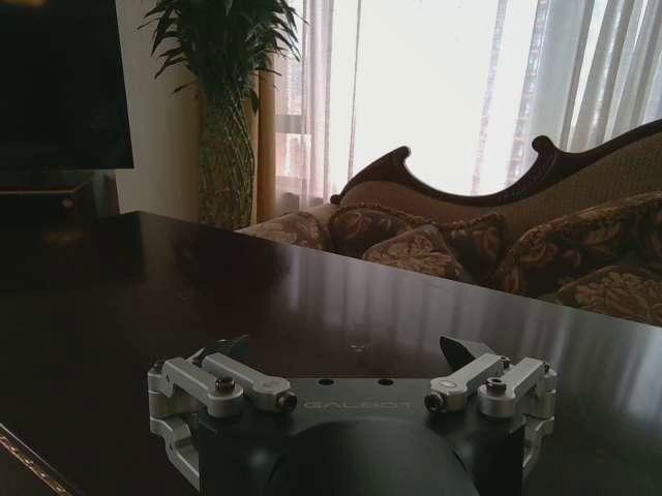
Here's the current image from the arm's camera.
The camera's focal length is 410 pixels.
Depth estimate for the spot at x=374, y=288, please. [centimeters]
51.0 centimeters

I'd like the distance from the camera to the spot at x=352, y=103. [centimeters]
242.6 centimeters

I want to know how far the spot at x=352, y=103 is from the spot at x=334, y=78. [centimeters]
19.9 centimeters

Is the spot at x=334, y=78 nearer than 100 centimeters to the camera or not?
no

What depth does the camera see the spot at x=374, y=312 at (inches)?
17.8 inches

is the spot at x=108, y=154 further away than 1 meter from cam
yes

